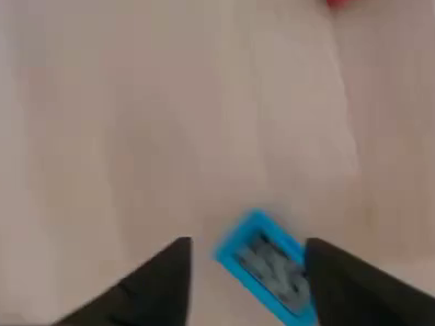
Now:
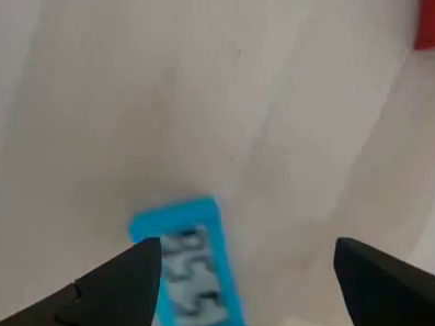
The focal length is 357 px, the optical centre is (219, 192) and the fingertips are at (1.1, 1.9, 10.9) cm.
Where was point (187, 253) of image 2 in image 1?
[262, 252]
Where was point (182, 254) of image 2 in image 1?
[259, 255]
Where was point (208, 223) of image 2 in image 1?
[265, 228]
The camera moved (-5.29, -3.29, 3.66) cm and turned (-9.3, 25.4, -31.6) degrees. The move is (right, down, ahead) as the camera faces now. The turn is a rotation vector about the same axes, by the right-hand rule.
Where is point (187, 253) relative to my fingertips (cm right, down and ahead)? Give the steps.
Same point in image 1: (262, 252)
Lens distortion: small
With the camera's turn undone = (262, 252) rotated by (9.3, -25.4, 31.6) degrees = (84, 167)
Shift in x = 84 - 187 = -103 px
Pixels from centre = 84 - 219 = -135 px
Depth = (focal length * move right - pixels from centre * move ahead) / shift = (357 * (-5.29) - (-135) * 3.66) / (-103) = (-1888.53 - (-494.1)) / (-103) = -1394.43 / (-103) = 13.5 cm
Right of the camera = (x - centre x) * depth / focal length = (187 - 219) * 13.5 / 357 = -1.2 cm
Down from the camera = (y - centre y) * depth / focal length = (253 - 192) * 13.5 / 357 = 2.3 cm
From the fingertips = (right, down, depth) - fingertips = (-1.2, 2.3, 13.5) - (1.1, 1.9, 10.9) = (-2.3, 0.4, 2.6) cm
Between the fingers? no
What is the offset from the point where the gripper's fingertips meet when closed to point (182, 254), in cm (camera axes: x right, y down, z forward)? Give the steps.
Same point in image 1: (259, 255)
Lens distortion: small
With the camera's turn undone = (259, 255) rotated by (9.3, -25.4, 31.6) degrees = (79, 168)
Shift in x = 79 - 182 = -103 px
Pixels from centre = 79 - 219 = -140 px
Depth = (focal length * move right - pixels from centre * move ahead) / shift = (357 * (-5.29) - (-140) * 3.66) / (-103) = (-1888.53 - (-512.4)) / (-103) = -1376.13 / (-103) = 13.4 cm
Right of the camera = (x - centre x) * depth / focal length = (182 - 219) * 13.4 / 357 = -1.4 cm
Down from the camera = (y - centre y) * depth / focal length = (254 - 192) * 13.4 / 357 = 2.3 cm
From the fingertips = (right, down, depth) - fingertips = (-1.4, 2.3, 13.4) - (1.1, 1.9, 10.9) = (-2.5, 0.4, 2.5) cm
Between the fingers? no
